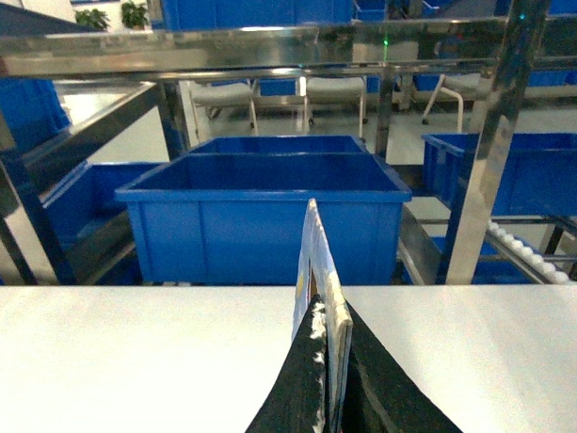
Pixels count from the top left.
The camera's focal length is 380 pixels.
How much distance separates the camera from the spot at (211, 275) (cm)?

roughly 66.8 centimetres

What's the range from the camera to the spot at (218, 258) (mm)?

roughly 655 millimetres

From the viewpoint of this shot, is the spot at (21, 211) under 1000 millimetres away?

yes

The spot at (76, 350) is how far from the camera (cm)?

roughly 49.5 centimetres

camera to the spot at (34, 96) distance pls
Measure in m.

roughly 0.751 metres

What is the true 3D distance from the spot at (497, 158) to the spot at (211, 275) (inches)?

roughly 18.8 inches

